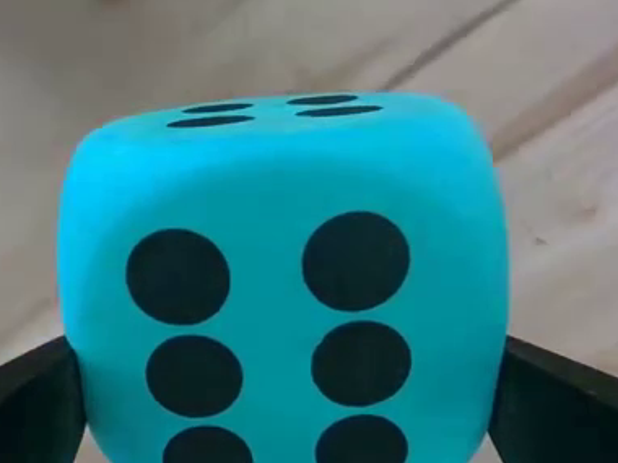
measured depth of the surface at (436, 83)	8 in
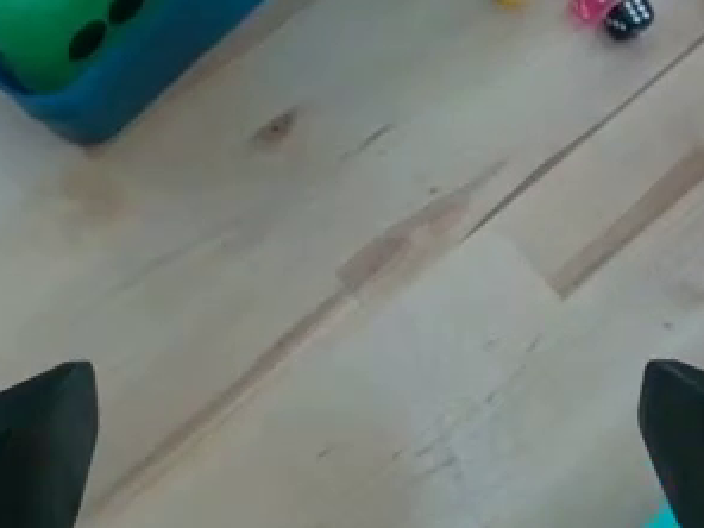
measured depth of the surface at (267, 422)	12 in
